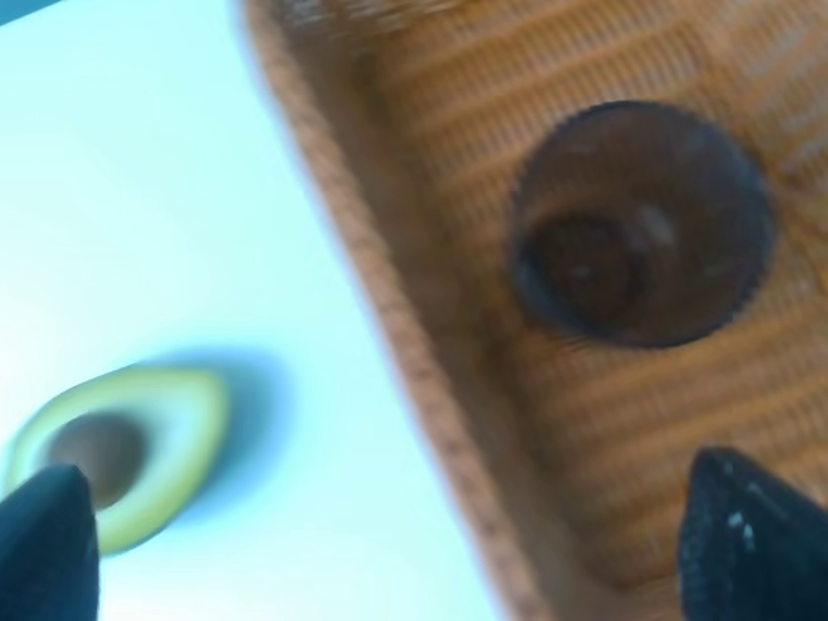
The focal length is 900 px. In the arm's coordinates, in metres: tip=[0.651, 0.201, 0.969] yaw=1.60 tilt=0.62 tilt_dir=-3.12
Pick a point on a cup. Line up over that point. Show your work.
Cup: pixel (642, 221)
Spot straight below the gripper: (365, 474)
Gap right in the image ≈ 0.106 m
Gap up in the image ≈ 0.092 m
Image right, in the arm's axes = (cos(yaw), sin(yaw)) = (cos(1.60), sin(1.60)) = (-0.029, 1.000)
Image up, in the arm's axes = (-sin(yaw), cos(yaw)) = (-1.000, -0.029)
Move = gap right × image right + gap up × image up = 0.106 × (-0.029, 1.000) + 0.092 × (-1.000, -0.029) = (-0.095, 0.103) m
Goal = tip + move = (0.651, 0.201) + (-0.095, 0.103) = (0.556, 0.304) m
Length of the move = √((-0.095)² + 0.103²) = 0.140 m
Already lined up (within 0.02 m)? 0.140 ≥ 0.02, so no
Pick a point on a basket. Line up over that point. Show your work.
Basket: pixel (366, 279)
Spot straight below the gripper: (365, 474)
Gap right in the image ≈ 0.000 m
Gap up in the image ≈ 0.065 m
Image right, in the arm's axes = (cos(yaw), sin(yaw)) = (cos(1.60), sin(1.60)) = (-0.029, 1.000)
Image up, in the arm's axes = (-sin(yaw), cos(yaw)) = (-1.000, -0.029)
Move = gap right × image right + gap up × image up = 0.000 × (-0.029, 1.000) + 0.065 × (-1.000, -0.029) = (-0.065, -0.002) m
Goal = tip + move = (0.651, 0.201) + (-0.065, -0.002) = (0.586, 0.199) m
Length of the move = √((-0.065)² + (-0.002)²) = 0.065 m
Already lined up (within 0.02 m)? 0.065 ≥ 0.02, so no
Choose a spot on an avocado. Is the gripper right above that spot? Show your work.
Avocado: pixel (120, 450)
Spot straight below the gripper: (365, 474)
Gap right in the image ≈ -0.088 m
Gap up in the image ≈ 0.011 m
Image right, in the arm's axes = (cos(yaw), sin(yaw)) = (cos(1.60), sin(1.60)) = (-0.029, 1.000)
Image up, in the arm's axes = (-sin(yaw), cos(yaw)) = (-1.000, -0.029)
Move = gap right × image right + gap up × image up = -0.088 × (-0.029, 1.000) + 0.011 × (-1.000, -0.029) = (-0.008, -0.088) m
Goal = tip + move = (0.651, 0.201) + (-0.008, -0.088) = (0.643, 0.113) m
Length of the move = √((-0.008)² + (-0.088)²) = 0.088 m
Lined up (within 0.02 m)? 0.088 ≥ 0.02, so no
